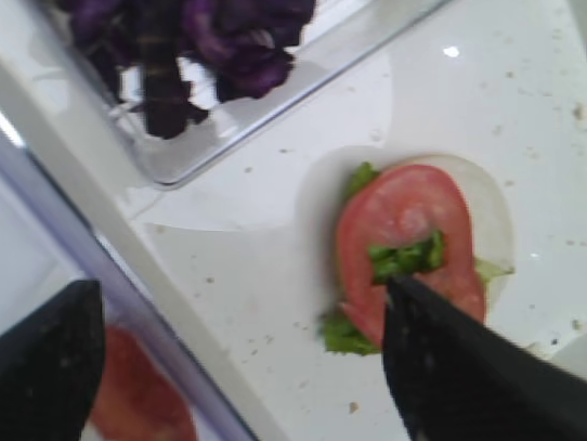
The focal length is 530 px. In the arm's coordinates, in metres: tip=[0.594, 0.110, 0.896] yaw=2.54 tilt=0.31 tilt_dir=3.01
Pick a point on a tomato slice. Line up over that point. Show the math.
Tomato slice: at (140, 413)
Where the gripper would land: (169, 200)
Gap right in the image ≈ -0.020 m
Gap up in the image ≈ -0.064 m
Image right, in the arm's axes = (cos(yaw), sin(yaw)) = (cos(2.54), sin(2.54)) = (-0.824, 0.566)
Image up, in the arm's axes = (-sin(yaw), cos(yaw)) = (-0.566, -0.824)
Move = gap right * image right + gap up * image up = -0.020 * (-0.824, 0.566) + (-0.064) * (-0.566, -0.824) = (0.053, 0.041) m
Goal = tip + move = (0.594, 0.110) + (0.053, 0.041) = (0.647, 0.151) m
Length of the move = sqrt(0.053^2 + 0.041^2) = 0.067 m
Lined up to begin with (within 0.02 m)? 0.067 >= 0.02, so no
